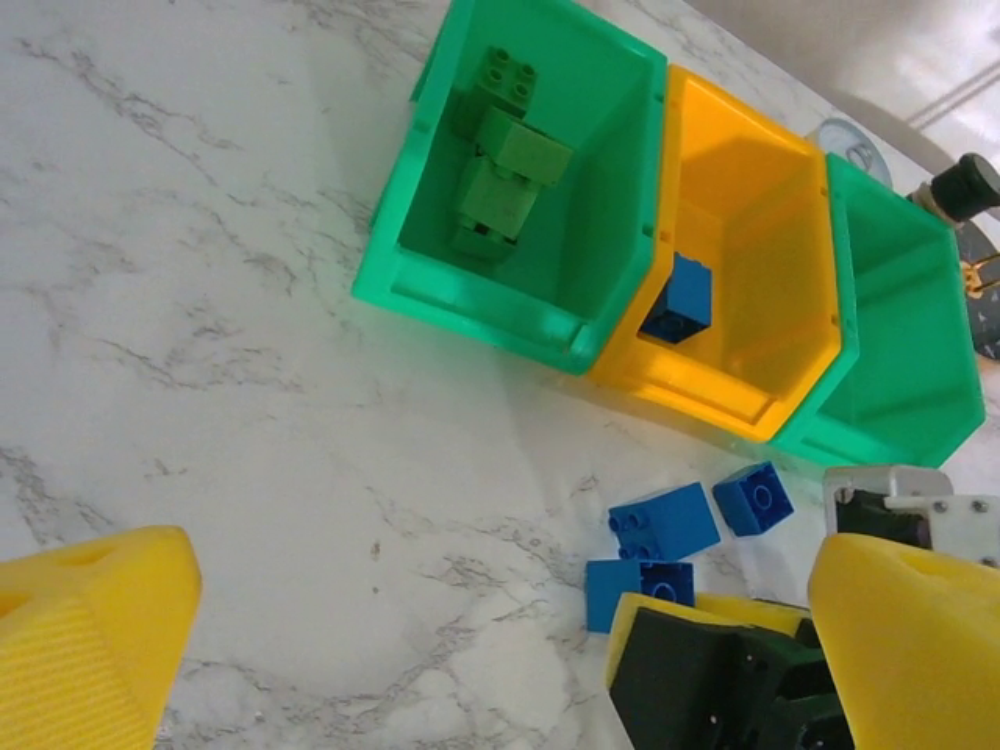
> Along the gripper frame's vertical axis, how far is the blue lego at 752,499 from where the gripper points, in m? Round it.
Shift 0.16 m down.
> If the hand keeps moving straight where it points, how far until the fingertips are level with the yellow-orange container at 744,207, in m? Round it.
Approx. 0.35 m.
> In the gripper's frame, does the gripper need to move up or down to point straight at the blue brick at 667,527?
It's down in the gripper's frame.
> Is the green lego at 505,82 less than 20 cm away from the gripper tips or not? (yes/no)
No.
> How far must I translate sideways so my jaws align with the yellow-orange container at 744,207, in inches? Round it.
Close to 6 in right.
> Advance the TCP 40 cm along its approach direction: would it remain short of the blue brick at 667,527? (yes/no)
No.
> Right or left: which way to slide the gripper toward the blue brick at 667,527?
Right, that's it.
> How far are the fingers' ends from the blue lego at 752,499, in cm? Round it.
That's about 28 cm.
